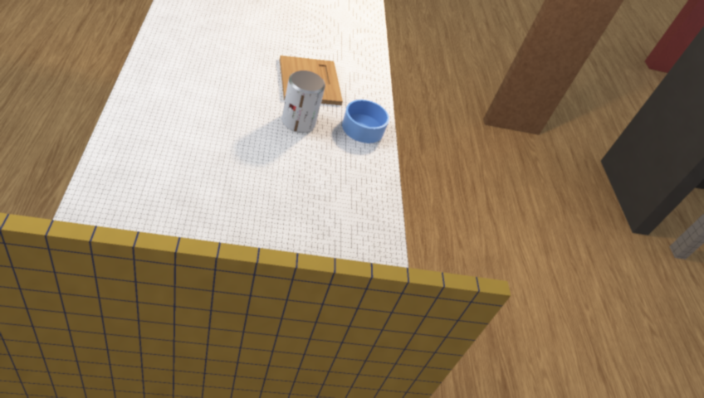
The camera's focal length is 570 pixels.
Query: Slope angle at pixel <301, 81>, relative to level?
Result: approximately 0 deg
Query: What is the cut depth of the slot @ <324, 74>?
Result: approximately 0.4 cm
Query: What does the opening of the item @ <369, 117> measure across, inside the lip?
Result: approximately 8.8 cm
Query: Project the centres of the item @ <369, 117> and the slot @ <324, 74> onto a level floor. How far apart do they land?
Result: approximately 18.2 cm
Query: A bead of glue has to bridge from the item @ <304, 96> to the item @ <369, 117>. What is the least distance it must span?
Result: approximately 5.8 cm
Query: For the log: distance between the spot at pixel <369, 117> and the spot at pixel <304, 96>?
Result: approximately 20.5 cm
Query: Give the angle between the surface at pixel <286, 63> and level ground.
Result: approximately 0 deg
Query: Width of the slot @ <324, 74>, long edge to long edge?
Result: approximately 1.9 cm
